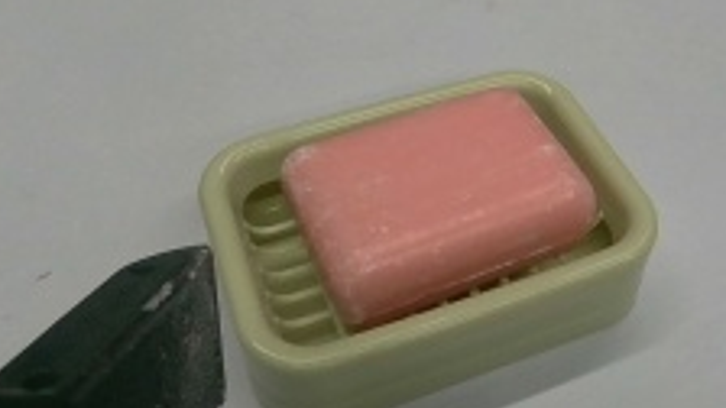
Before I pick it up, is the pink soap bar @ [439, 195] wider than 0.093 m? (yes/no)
no
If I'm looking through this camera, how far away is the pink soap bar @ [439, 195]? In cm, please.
The pink soap bar @ [439, 195] lies at roughly 18.8 cm from the camera.
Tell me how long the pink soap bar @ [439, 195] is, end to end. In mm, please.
In the real world, the longest dimension of the pink soap bar @ [439, 195] is about 74 mm.
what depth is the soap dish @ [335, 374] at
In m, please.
Along the camera's viewing axis, the soap dish @ [335, 374] is 0.177 m out.
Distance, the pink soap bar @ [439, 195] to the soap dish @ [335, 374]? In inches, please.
The estimated distance from the soap dish @ [335, 374] to the pink soap bar @ [439, 195] is 2.1 in.
